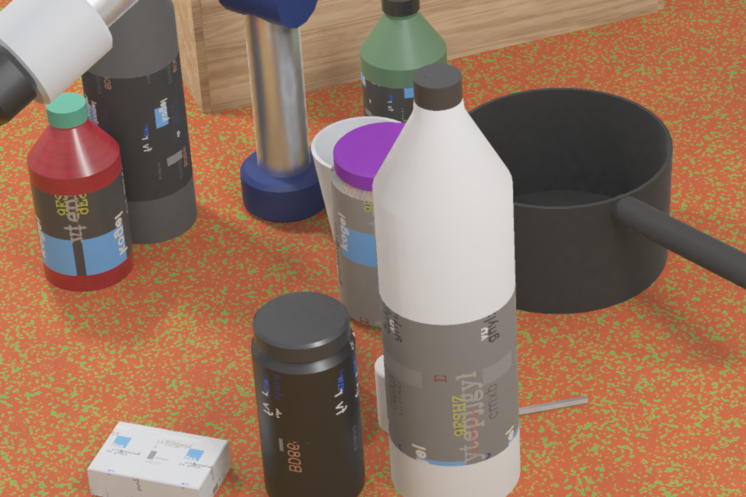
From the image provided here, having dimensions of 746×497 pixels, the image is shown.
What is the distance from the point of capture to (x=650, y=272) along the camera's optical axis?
184.8 centimetres

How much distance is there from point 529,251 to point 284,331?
277mm

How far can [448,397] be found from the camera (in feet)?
5.241

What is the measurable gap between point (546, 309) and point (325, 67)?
1.255ft

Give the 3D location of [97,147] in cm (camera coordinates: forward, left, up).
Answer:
(184.2, 20.4, 7.5)

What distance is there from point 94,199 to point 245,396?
0.653ft

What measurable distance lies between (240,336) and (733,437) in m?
0.373

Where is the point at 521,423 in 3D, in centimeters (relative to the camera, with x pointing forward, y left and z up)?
(172.7, -10.4, -12.2)

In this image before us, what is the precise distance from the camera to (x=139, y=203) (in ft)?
6.288

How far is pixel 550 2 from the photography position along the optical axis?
2.154 meters

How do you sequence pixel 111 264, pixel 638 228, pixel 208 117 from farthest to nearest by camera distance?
pixel 208 117, pixel 111 264, pixel 638 228

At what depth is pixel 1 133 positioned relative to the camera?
6.853 ft

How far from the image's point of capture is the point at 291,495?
5.400 feet

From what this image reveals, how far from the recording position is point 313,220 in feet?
6.409

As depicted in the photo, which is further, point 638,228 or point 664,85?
point 664,85

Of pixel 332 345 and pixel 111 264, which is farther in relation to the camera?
pixel 111 264

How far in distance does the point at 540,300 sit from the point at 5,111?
46.5cm

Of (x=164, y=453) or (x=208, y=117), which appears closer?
(x=164, y=453)

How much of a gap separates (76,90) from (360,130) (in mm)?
424

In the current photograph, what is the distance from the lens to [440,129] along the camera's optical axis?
59.66 inches

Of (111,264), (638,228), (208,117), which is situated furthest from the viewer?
(208,117)

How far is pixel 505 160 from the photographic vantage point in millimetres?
1937

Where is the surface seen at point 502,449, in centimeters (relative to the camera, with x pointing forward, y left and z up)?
(163.9, -8.5, -13.3)
